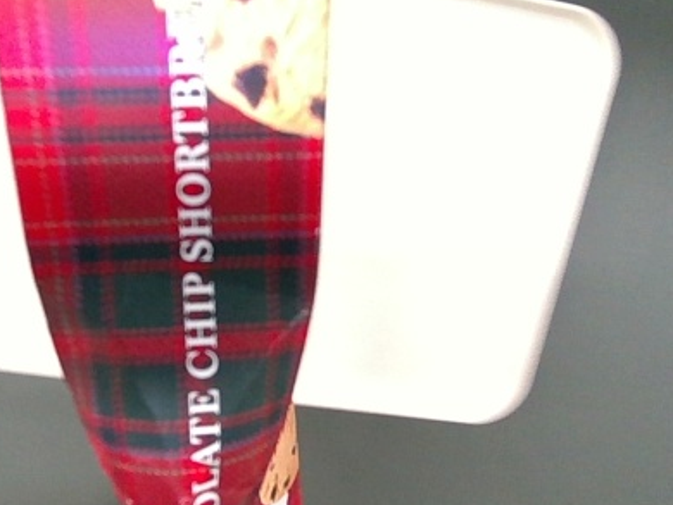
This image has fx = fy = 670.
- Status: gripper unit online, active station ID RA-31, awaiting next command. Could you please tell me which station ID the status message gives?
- The active station ID is RA-31.
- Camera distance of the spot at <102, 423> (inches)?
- Approx. 3.5 inches
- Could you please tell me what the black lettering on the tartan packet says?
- The lettering is actually white, and the visible part reads "OLATE CHIP SHORTBRE".
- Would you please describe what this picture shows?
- A red and dark green tartan packet of chocolate chip shortbread is seen close up in front of a white, round-cornered tray-like object on a grey surface.
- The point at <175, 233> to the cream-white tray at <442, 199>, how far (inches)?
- Approx. 14.0 inches
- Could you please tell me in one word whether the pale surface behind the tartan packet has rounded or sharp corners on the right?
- Rounded
